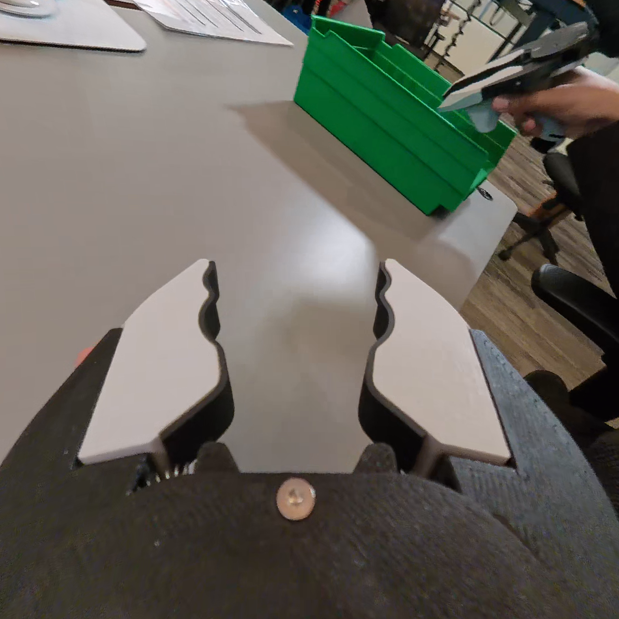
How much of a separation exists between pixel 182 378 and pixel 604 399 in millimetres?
500

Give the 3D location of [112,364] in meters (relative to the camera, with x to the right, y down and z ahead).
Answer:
(-0.048, 0.013, 0.078)

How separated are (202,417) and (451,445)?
0.05 m

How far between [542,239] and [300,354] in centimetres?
262.7

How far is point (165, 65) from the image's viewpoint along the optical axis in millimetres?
356

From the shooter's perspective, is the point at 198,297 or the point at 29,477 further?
the point at 198,297

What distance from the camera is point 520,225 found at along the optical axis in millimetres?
2594

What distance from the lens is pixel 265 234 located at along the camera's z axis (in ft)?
0.91

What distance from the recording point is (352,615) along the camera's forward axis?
0.141 ft

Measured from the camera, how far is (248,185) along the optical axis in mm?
301

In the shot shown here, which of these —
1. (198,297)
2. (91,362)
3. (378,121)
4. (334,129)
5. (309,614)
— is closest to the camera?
(309,614)

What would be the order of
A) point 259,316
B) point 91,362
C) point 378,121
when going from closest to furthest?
point 91,362 → point 259,316 → point 378,121

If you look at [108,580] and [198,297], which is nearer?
[108,580]

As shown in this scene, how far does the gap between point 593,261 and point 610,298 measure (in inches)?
131.75

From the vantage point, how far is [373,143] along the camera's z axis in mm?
412

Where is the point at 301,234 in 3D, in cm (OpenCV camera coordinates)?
(-0.9, -7.3, 29.6)

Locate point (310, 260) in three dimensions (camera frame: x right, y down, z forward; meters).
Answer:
(0.000, -0.046, 0.283)

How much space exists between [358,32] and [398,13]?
3.19 meters

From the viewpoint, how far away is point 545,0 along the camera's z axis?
1.16 m

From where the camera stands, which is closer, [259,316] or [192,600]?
[192,600]

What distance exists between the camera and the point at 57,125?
240mm

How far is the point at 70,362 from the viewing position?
0.539 ft

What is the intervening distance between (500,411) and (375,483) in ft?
0.11
